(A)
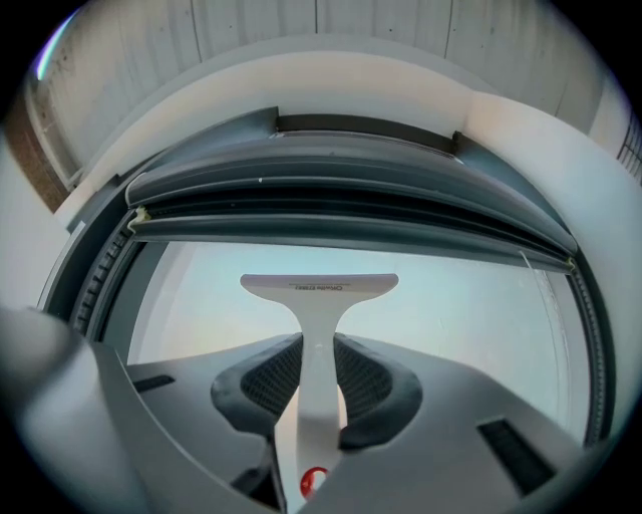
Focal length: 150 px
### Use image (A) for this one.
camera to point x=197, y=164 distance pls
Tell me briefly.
Close to 9.5 centimetres.

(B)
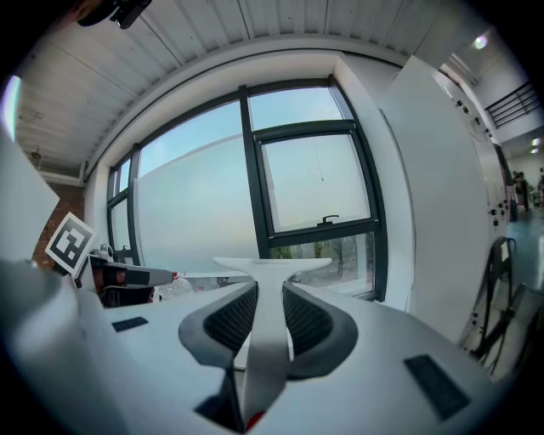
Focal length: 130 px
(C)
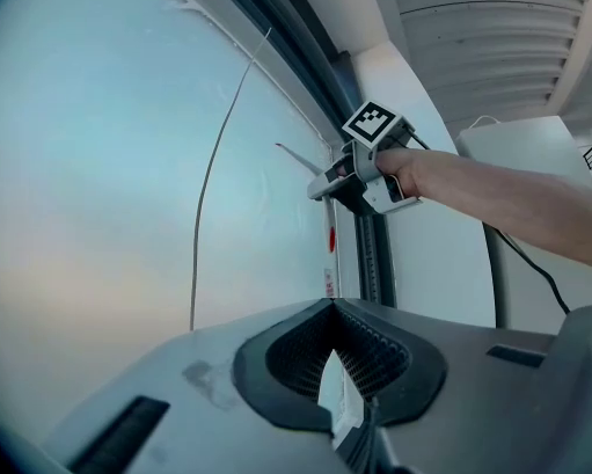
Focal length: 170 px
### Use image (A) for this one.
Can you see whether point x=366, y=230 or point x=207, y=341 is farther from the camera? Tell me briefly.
Point x=207, y=341 is the farther one.

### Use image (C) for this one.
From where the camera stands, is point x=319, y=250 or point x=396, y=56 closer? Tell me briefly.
Going with point x=319, y=250.

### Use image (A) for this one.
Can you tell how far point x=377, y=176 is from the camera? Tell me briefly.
It's roughly 8.9 centimetres from the lens.

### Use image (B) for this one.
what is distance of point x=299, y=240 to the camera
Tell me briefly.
Approximately 92.0 centimetres.

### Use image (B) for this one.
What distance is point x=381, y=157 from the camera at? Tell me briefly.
Maybe 70.5 centimetres.

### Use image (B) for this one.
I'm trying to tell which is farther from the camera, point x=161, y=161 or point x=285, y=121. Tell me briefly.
Point x=161, y=161.

